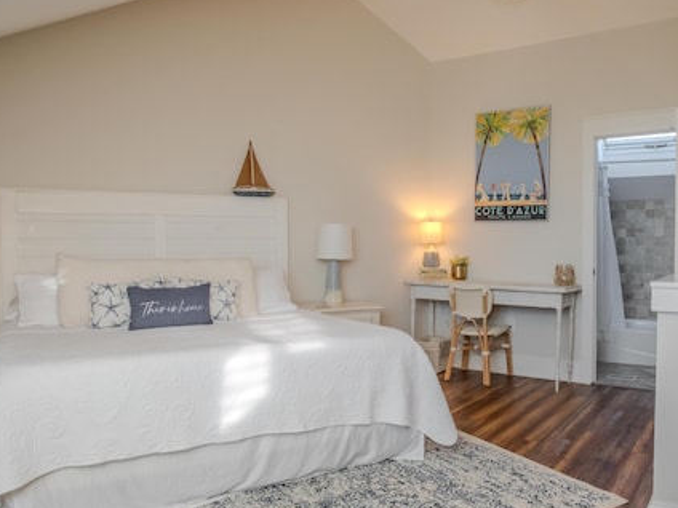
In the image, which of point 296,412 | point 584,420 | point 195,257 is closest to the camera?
point 296,412

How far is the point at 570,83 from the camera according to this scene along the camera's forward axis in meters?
4.81

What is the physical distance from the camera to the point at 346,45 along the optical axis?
5233 mm

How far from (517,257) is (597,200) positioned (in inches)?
32.3

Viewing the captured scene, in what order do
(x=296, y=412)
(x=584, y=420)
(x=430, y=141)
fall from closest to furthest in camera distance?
1. (x=296, y=412)
2. (x=584, y=420)
3. (x=430, y=141)

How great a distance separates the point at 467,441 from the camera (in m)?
3.32

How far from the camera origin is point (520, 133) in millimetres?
5074

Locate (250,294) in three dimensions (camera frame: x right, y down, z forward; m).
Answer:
(-0.57, 0.27, 4.00)

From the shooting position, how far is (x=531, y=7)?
4665 mm

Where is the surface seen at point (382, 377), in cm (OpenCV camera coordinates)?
(22, 61, 296)

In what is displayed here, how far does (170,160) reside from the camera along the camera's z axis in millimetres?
4483

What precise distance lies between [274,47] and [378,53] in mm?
997

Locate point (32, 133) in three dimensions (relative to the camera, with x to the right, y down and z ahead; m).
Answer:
(-1.92, -0.76, 4.06)

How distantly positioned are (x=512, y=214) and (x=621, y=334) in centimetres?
177

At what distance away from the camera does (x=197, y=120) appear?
15.0 feet

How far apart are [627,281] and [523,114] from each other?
7.88ft

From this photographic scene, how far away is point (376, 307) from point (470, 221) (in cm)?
131

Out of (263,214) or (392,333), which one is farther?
(263,214)

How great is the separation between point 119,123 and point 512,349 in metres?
3.54

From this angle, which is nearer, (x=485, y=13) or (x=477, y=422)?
(x=477, y=422)

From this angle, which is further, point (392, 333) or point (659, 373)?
point (392, 333)

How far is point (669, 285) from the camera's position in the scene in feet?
7.07

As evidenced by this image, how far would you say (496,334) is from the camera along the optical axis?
15.4 ft
